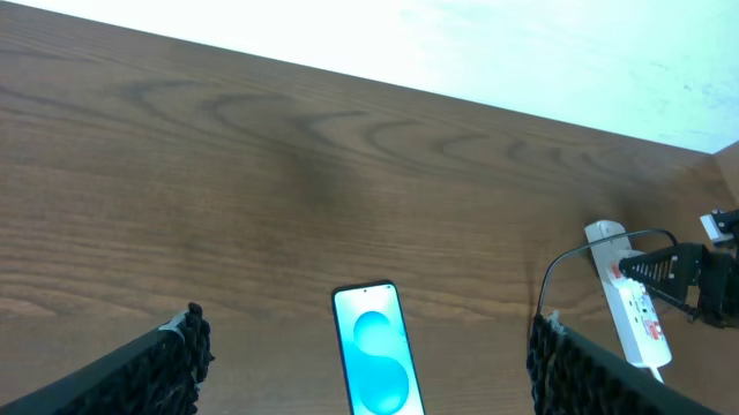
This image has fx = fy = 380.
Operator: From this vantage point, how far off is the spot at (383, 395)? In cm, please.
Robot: 37.7
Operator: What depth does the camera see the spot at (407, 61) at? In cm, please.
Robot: 54.4
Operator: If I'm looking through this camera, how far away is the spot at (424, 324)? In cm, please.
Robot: 43.2
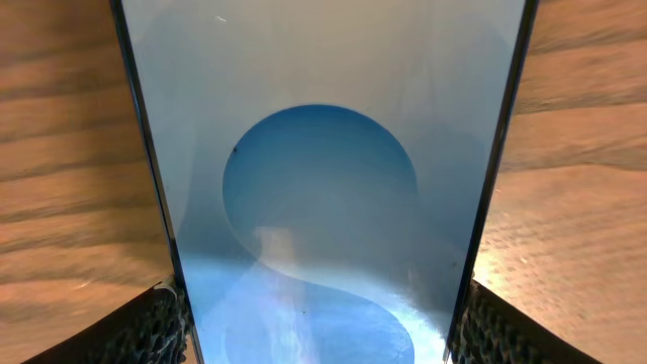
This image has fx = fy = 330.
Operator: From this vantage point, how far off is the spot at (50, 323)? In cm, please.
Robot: 11.2
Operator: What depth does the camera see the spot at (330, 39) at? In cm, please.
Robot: 6.5
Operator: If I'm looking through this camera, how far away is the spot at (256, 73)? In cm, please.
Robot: 6.8
